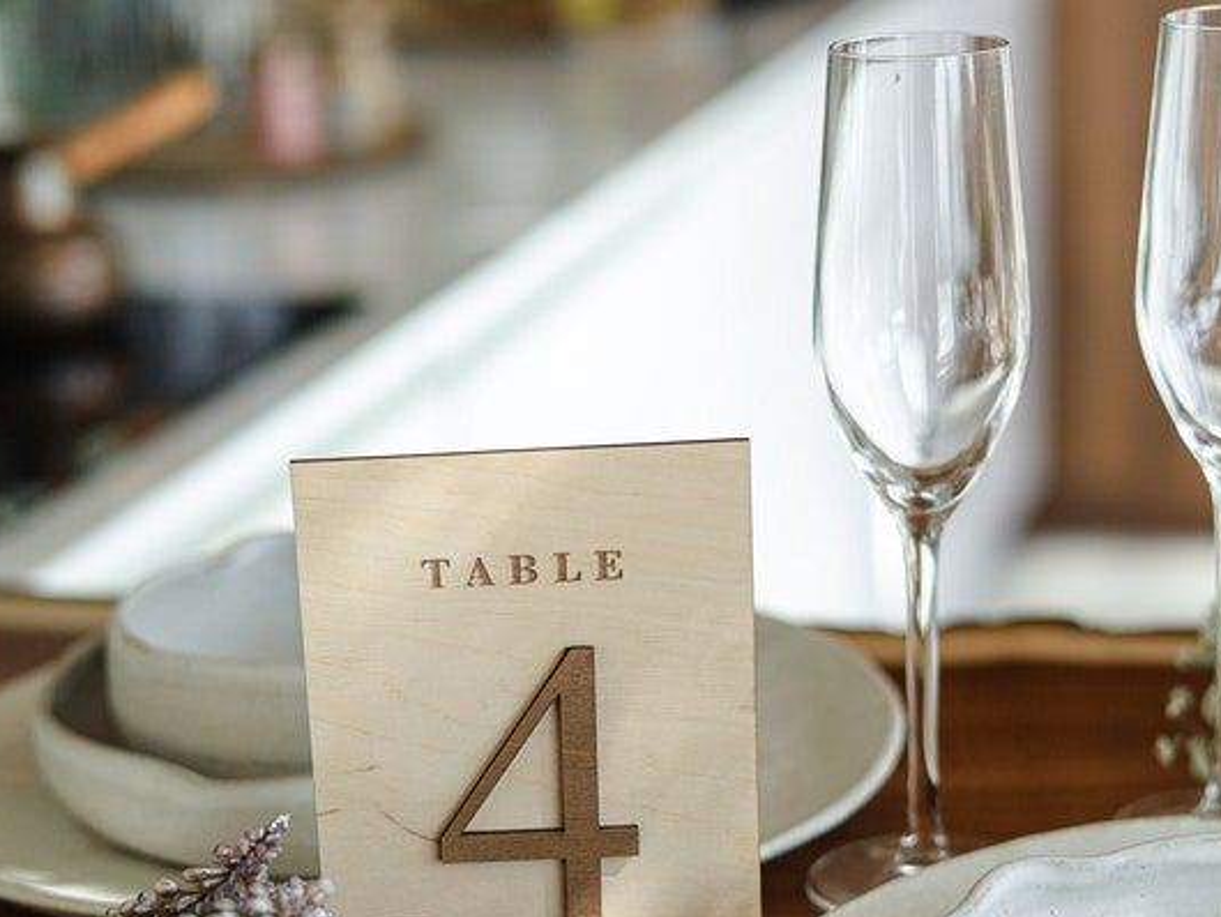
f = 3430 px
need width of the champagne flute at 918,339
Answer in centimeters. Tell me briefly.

Close to 5.2 centimeters.

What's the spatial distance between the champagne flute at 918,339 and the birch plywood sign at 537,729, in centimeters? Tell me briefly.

Looks like 14.3 centimeters.

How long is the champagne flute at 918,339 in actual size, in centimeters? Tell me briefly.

Around 21.7 centimeters, longest side.

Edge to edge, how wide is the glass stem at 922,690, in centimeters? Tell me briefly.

About 0.8 centimeters.

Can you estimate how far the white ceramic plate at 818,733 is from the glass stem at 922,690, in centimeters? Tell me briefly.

They're about 7.6 centimeters apart.

